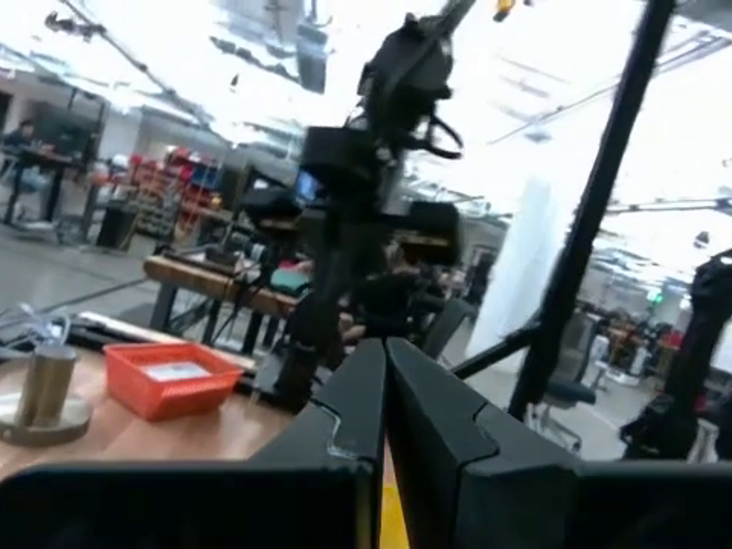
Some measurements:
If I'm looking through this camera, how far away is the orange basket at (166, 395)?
23.5 in

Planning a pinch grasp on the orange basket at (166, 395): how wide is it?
6.5 in

